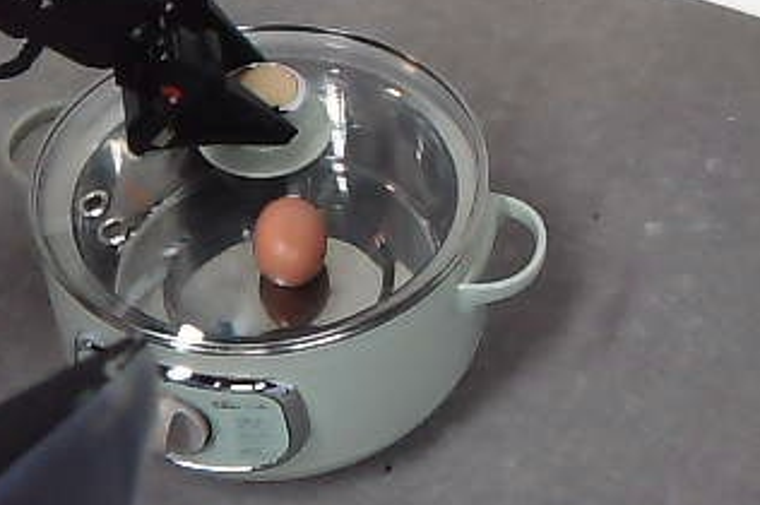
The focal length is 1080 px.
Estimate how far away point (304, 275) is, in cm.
61.3
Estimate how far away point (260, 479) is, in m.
0.573
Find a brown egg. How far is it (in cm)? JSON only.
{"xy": [292, 229], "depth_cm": 60.6}
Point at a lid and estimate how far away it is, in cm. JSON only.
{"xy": [143, 236], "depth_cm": 63.1}
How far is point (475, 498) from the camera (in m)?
0.597
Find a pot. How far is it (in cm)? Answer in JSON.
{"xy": [287, 381], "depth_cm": 51.5}
